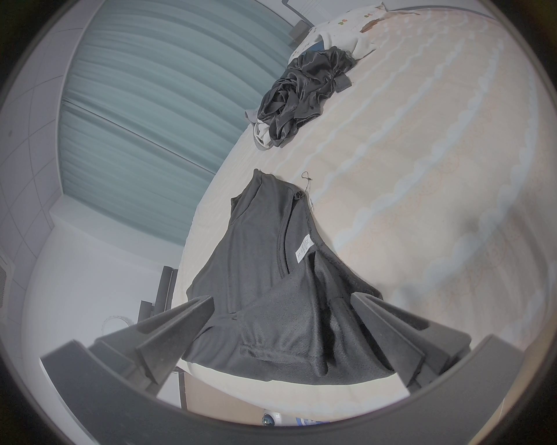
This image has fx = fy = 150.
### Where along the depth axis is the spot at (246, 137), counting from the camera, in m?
0.881 meters.

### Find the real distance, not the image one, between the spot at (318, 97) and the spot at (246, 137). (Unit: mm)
724 millimeters.

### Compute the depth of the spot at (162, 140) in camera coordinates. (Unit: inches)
48.4 inches.

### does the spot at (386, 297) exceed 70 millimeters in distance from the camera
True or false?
True.

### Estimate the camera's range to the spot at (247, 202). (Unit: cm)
34.9 centimeters.

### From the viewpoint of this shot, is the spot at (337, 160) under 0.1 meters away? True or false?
False.

